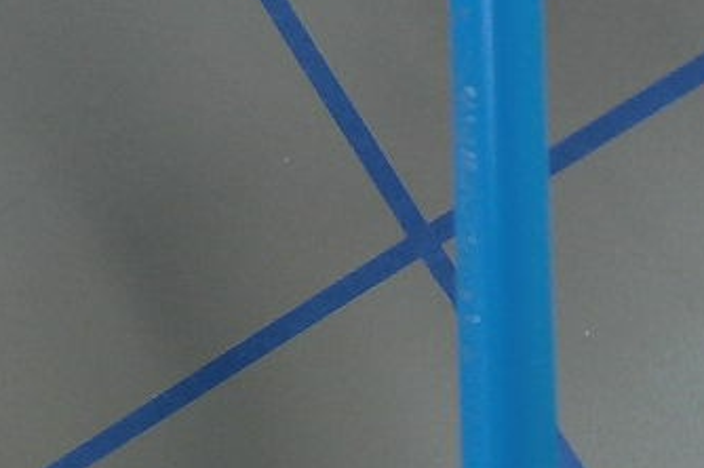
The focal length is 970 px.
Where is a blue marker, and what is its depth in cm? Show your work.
Position in the image: (506, 348)
Opposite edges: (459, 273), (549, 271)
Apparent size = sqrt((549 - 459)^2 + (273 - 271)^2) = 90 px
True size: about 1.4 cm
Distance = focal length * true size / apparent size = 970 * 1.4 / 90 = 15.1 cm
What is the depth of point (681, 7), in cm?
37.0
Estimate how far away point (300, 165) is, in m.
0.408
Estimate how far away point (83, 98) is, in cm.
42.7
